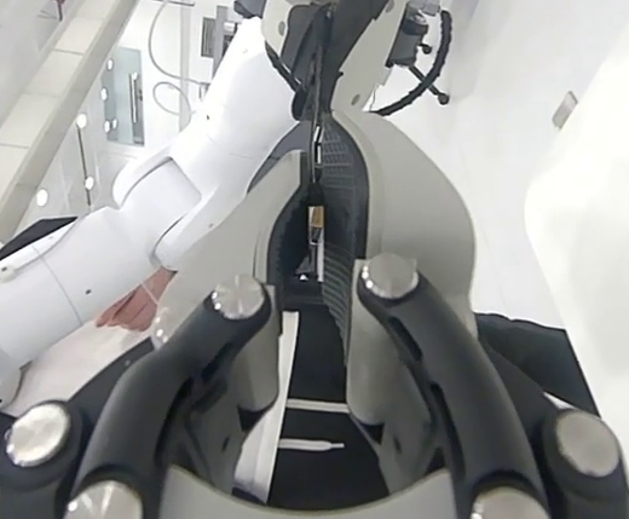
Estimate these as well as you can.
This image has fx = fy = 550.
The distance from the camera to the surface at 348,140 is 11 centimeters.
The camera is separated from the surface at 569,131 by 48 centimeters.
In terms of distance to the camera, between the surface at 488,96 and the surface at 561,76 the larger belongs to the surface at 488,96.
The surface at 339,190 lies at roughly 11 centimeters from the camera.
